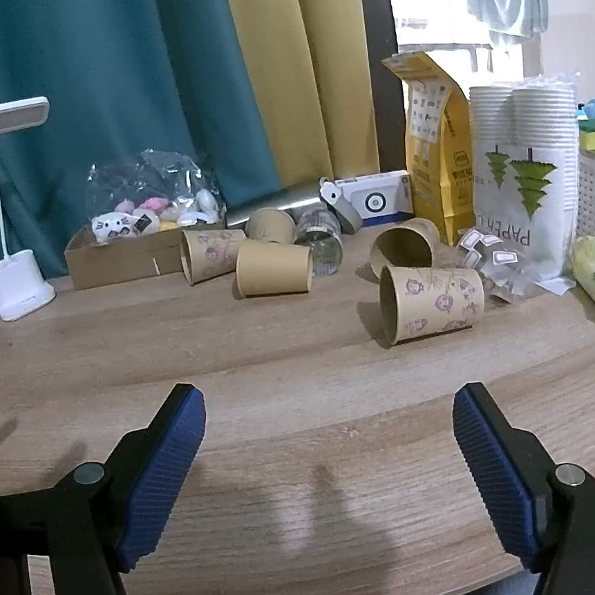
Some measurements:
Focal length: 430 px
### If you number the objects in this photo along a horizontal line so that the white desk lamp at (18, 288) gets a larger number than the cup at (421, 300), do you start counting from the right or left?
right

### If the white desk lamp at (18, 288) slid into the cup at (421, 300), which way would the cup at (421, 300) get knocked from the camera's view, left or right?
right

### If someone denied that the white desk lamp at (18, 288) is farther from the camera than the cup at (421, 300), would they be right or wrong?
wrong

